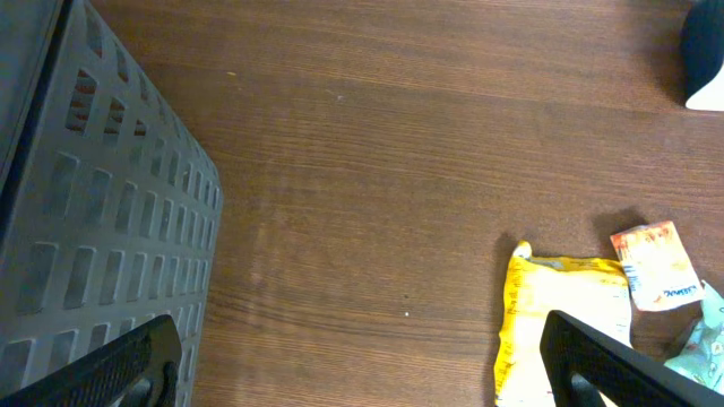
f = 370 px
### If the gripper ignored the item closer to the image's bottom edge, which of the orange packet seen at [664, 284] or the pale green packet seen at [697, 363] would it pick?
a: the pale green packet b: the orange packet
b

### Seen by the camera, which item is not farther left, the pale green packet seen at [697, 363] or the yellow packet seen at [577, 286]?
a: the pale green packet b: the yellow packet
a

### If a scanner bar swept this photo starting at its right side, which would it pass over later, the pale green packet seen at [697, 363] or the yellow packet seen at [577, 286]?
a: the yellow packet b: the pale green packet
a

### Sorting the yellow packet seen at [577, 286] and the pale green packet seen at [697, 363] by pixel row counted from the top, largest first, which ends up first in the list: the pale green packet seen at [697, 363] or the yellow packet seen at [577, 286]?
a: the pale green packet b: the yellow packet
a

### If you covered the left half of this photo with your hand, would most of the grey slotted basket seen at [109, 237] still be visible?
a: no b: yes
a

